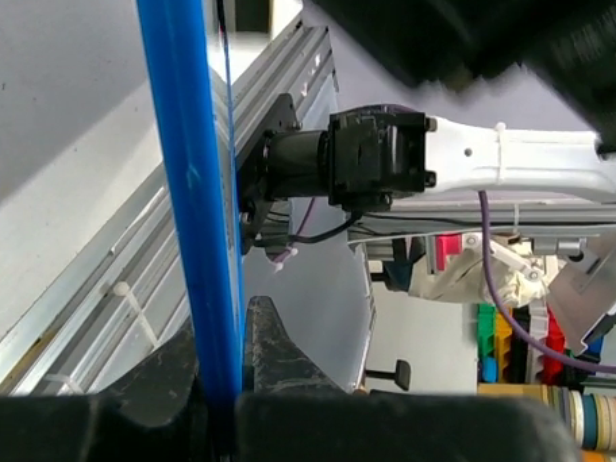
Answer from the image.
farther-by the spot at pixel (458,170) vs the spot at pixel (164,280):
95 millimetres.
depth to the spot at pixel (135,30):
325 millimetres.
the spot at pixel (187,108) depth value:
52 millimetres.
the spot at pixel (455,211) z distance from camera:
806 millimetres.
est. distance the spot at pixel (520,381) to the spot at pixel (164,280):
2822 millimetres.
the spot at pixel (520,381) observed depth:
2805 millimetres.
camera depth of the spot at pixel (495,388):
2740 millimetres.
